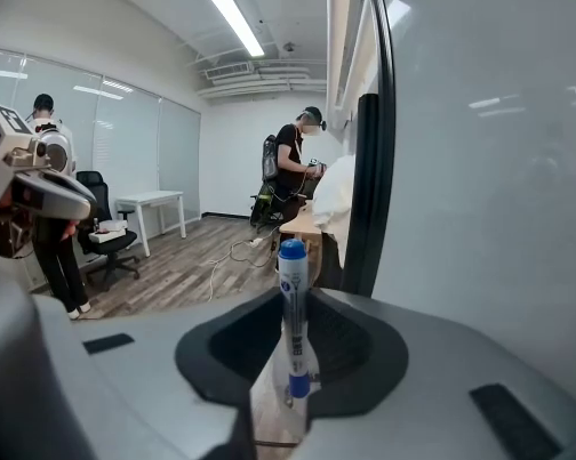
[request] I want to know how far the blue cap located at (293, 250) is from the person located at (298, 177).
[reply] 139.1 centimetres
[request] From the camera's point of view, is the person located at (298, 177) or the blue cap located at (293, 250) farther away?
[reply] the person
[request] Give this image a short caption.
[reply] Marker held in a robot gripper
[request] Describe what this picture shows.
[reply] A gripper holds a marker upright in a room with a wood-look floor, where two people stand in the background near a white table and an office chair.
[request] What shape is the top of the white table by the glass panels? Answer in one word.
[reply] Rectangular
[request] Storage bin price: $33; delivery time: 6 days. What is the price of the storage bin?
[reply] The storage bin costs $33.
